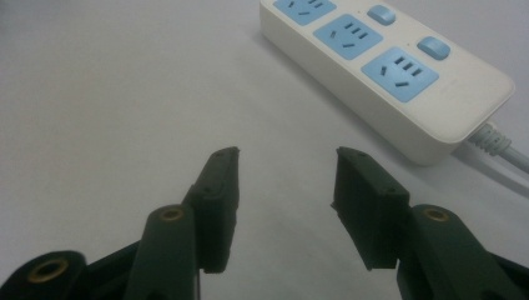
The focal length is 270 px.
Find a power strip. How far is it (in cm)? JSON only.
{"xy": [399, 80], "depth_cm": 15.7}
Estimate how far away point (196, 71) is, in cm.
20.5
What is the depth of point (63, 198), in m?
0.159
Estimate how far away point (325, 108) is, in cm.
18.5
